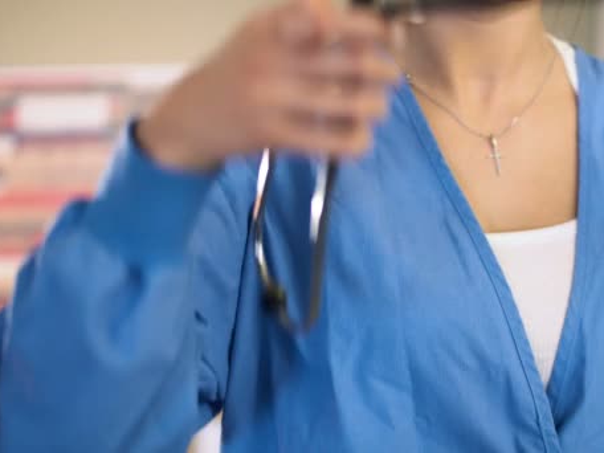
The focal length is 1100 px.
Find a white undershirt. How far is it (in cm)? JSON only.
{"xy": [542, 269], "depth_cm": 93.9}
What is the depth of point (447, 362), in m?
0.895
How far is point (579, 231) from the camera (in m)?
0.946
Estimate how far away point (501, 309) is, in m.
0.903
